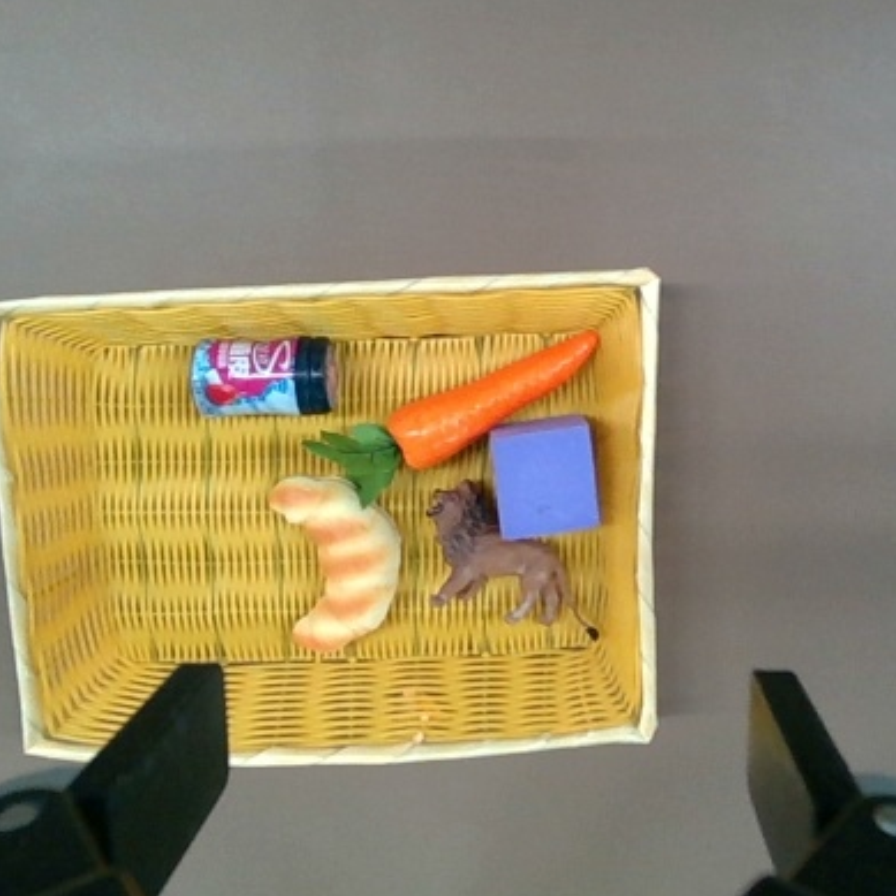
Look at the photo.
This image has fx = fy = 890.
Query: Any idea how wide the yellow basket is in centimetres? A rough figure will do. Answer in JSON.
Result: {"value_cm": 39}
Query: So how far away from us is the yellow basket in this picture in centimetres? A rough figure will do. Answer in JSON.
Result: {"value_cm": 59}
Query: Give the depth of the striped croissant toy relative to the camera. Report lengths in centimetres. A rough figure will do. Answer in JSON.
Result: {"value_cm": 55}
